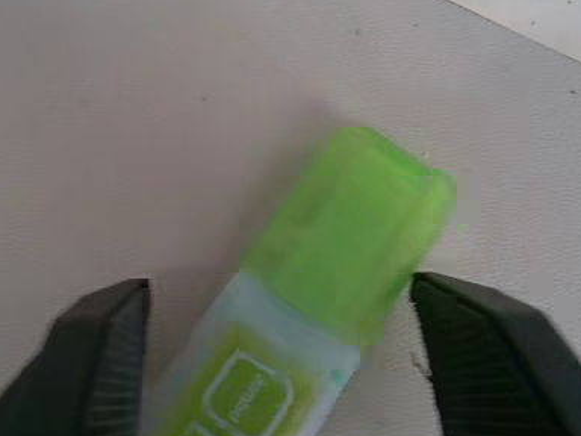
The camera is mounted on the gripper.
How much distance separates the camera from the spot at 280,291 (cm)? 9.7 cm
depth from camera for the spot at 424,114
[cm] 12.6 cm
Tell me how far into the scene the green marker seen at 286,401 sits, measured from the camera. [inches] 3.6 in
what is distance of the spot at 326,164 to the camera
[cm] 10.6 cm
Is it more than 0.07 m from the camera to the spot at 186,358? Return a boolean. True
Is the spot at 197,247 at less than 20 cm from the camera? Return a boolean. True
